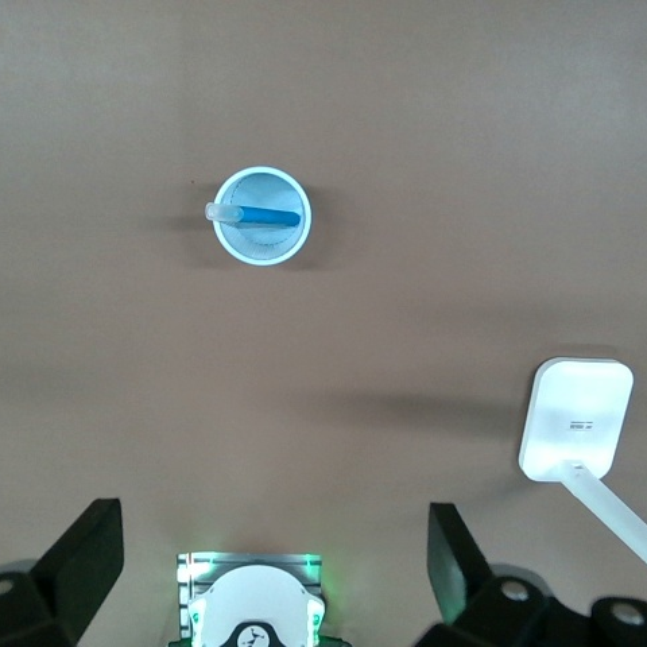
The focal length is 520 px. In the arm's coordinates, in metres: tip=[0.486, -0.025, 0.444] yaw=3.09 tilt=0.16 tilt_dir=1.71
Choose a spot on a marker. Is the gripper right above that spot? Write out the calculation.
Marker: at (266, 216)
Going straight down, the gripper lands at: (288, 271)
Offset right in the image ≈ -0.019 m
Offset up in the image ≈ 0.066 m
Image right, in the arm's axes = (cos(yaw), sin(yaw)) = (cos(3.09), sin(3.09)) = (-0.999, 0.052)
Image up, in the arm's axes = (-sin(yaw), cos(yaw)) = (-0.052, -0.999)
Move = offset right · image right + offset up · image up = -0.019 · (-0.999, 0.052) + 0.066 · (-0.052, -0.999) = (0.016, -0.067) m
New position = tip + move = (0.486, -0.025) + (0.016, -0.067) = (0.502, -0.092) m
Length of the move = √(0.016² + (-0.067)²) = 0.069 m
Lined up (within 0.02 m)? 0.069 ≥ 0.02, so no
